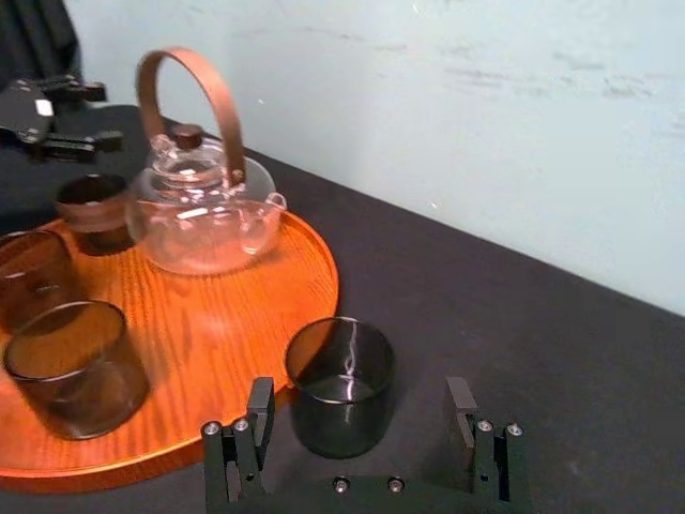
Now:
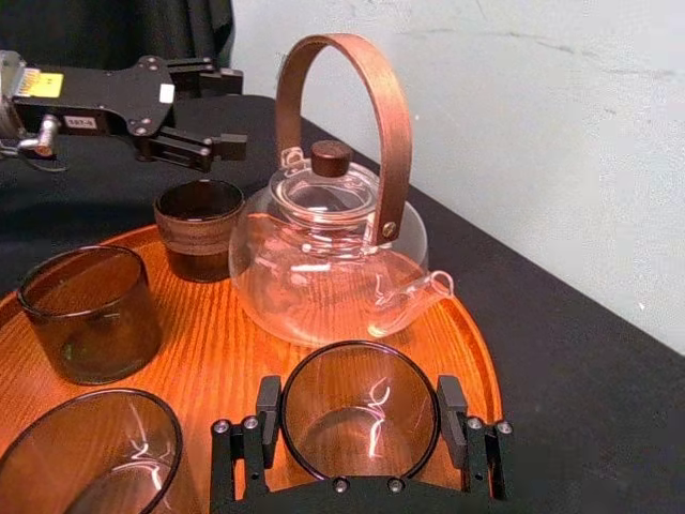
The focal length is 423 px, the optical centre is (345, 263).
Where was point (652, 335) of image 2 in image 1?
[442, 222]
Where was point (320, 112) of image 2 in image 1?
[176, 108]
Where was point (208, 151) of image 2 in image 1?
[91, 147]
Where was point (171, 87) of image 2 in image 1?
[47, 102]
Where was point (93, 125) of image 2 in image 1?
out of view
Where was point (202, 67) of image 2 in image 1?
[68, 84]
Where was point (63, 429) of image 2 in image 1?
[41, 335]
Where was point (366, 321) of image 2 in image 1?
[240, 244]
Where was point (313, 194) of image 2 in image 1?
[181, 163]
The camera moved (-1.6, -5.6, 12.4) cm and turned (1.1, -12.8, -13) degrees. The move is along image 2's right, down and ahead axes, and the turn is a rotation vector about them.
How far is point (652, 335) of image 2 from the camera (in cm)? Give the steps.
In image 1: (442, 222)
Lens distortion: small
Without the rotation = (442, 222) rotated by (-1.1, 12.8, 13) degrees = (554, 263)
Parallax in x = 554 - 652 = -98 px
Pixels from centre = 554 - 345 = 209 px
Depth = (focal length × move right - pixels from centre × move ahead) / parallax = (423 × (-1.6) - 209 × 12.4) / (-98) = (-676.8 - 2591.6) / (-98) = -3268.4 / (-98) = 33.4 cm
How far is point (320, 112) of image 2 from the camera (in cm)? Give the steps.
In image 1: (176, 108)
Lens distortion: small
Without the rotation = (176, 108) rotated by (-1.1, 12.8, 13) degrees = (313, 103)
Parallax in y = 103 - 112 = -9 px, too small to triangulate
Estimated depth ≈ 66.8 cm
